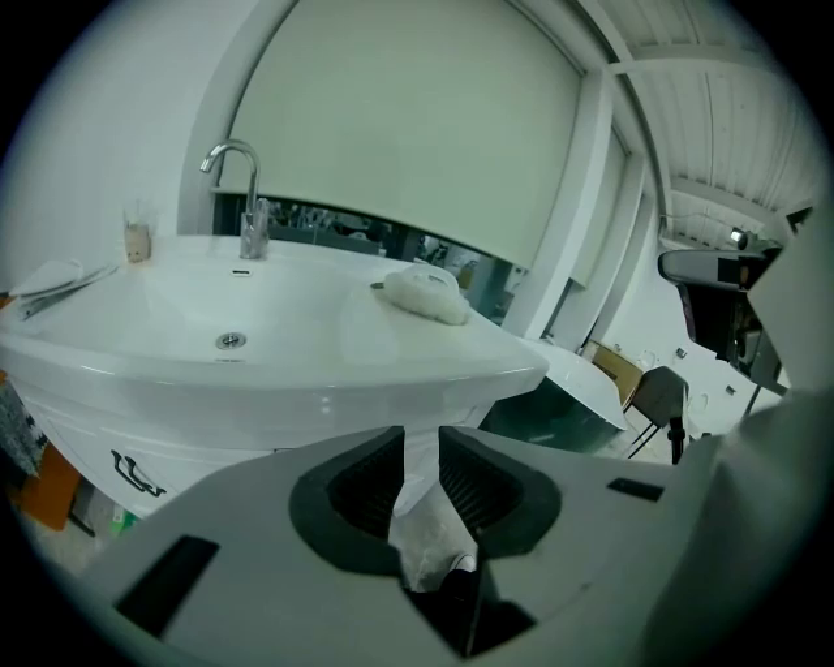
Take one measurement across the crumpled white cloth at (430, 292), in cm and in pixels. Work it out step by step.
Real size ≈ 16.7 cm
Endpoints: (385, 277), (467, 305)
Size in the image = √((467 - 385)² + (305 - 277)²) = 87 px
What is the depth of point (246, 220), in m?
0.314
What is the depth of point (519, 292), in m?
1.152
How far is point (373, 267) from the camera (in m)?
0.524
